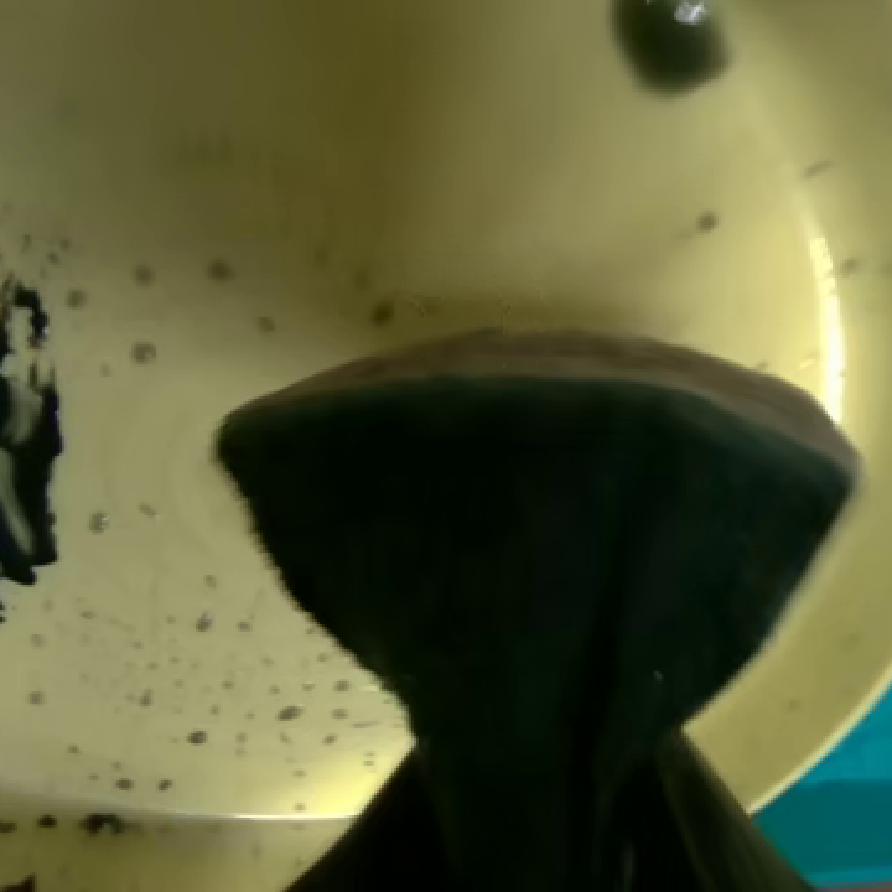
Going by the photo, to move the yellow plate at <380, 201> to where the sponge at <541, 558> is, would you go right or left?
right
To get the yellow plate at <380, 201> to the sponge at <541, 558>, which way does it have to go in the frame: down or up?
down
